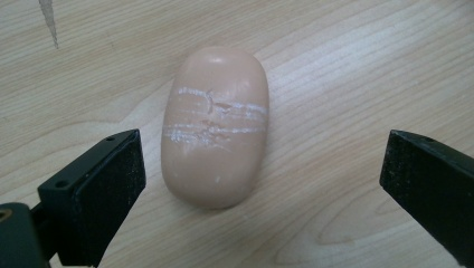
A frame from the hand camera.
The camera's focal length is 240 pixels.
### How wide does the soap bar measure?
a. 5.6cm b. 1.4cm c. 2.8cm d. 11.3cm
a

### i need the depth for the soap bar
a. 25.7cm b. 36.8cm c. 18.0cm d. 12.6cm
d

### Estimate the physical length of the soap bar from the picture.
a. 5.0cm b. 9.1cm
b

